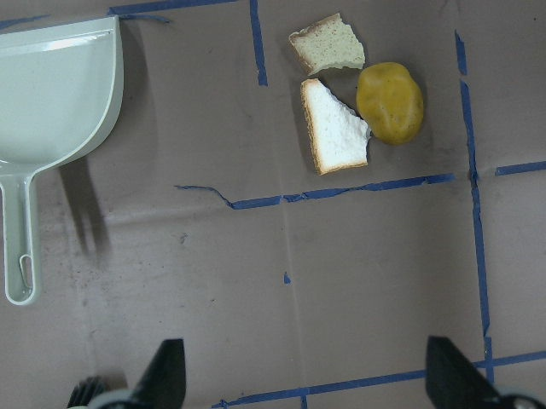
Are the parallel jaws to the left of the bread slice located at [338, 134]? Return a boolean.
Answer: true
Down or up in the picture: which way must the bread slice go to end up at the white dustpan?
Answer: up
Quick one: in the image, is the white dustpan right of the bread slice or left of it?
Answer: left
